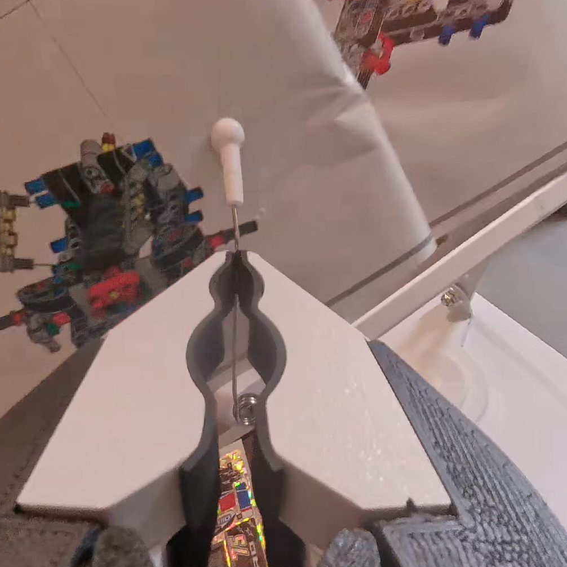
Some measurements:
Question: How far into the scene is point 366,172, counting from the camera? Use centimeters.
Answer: 16.0

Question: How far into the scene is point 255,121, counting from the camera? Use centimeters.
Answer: 14.9

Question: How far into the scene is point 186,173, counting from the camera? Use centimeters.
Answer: 14.6

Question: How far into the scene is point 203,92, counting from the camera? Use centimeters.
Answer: 14.2

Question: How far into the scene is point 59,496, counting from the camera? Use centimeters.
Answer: 6.1

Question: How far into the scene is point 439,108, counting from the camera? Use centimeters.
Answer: 16.3

